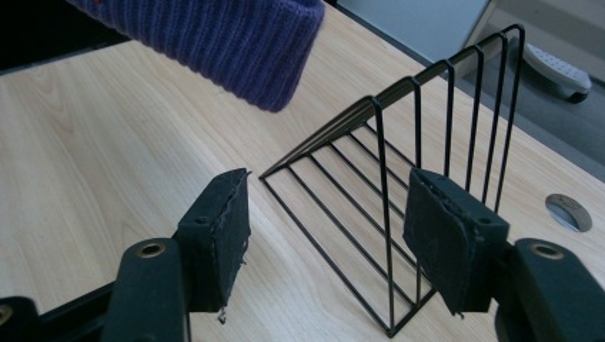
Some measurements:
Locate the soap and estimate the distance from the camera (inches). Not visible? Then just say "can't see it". can't see it
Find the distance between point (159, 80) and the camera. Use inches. 16.0 in.
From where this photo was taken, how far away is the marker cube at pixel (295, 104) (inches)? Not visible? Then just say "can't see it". can't see it
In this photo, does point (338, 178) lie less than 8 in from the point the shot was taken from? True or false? False.
